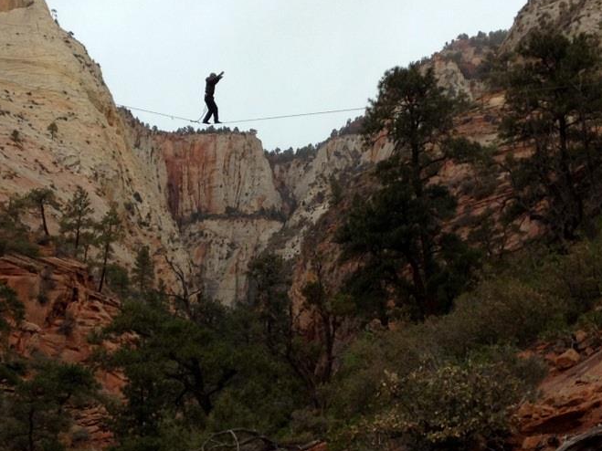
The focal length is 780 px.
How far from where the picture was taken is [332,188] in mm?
51667

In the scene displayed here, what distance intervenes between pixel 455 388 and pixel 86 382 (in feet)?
49.0

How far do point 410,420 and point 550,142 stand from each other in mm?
18242

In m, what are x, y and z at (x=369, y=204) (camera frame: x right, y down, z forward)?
(1.93, -0.60, 22.26)

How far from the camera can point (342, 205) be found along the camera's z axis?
4724cm

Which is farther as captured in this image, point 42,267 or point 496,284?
point 42,267

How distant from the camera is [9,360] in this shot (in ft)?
79.1

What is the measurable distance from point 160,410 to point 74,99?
4861cm

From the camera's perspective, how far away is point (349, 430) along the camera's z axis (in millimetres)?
10451

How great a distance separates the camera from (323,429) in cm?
1546

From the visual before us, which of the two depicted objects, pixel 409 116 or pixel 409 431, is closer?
pixel 409 431

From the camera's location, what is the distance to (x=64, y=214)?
151ft

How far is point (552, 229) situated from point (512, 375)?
13008 mm

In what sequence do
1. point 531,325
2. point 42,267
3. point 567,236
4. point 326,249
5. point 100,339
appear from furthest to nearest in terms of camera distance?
point 326,249
point 42,267
point 100,339
point 567,236
point 531,325

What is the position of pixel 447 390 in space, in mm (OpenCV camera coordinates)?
(1431, 1616, 7795)

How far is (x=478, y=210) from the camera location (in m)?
37.5

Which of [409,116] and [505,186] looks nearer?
[409,116]

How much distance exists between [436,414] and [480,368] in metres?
0.80

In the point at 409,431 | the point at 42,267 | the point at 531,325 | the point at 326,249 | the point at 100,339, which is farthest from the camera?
the point at 326,249

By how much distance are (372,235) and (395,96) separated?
3875mm

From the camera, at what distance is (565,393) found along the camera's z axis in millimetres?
8430

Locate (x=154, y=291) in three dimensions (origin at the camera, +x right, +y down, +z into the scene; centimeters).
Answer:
(-792, 355, 4219)

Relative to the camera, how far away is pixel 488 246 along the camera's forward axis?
2440 centimetres
